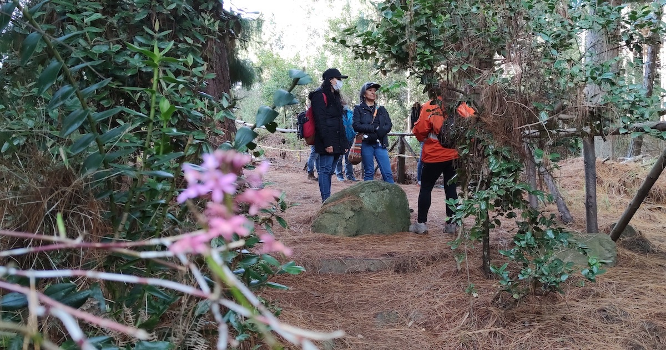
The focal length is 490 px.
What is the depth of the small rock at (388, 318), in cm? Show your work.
Edge pixels: (374, 318), (399, 317)
Real size ≈ 16.4 cm
Size in pixels = √((399 - 374)² + (318 - 317)²) = 25 px
Distance from the camera = focal length × real size / size in pixels = 490 × 16.4 / 25 = 321.4 cm
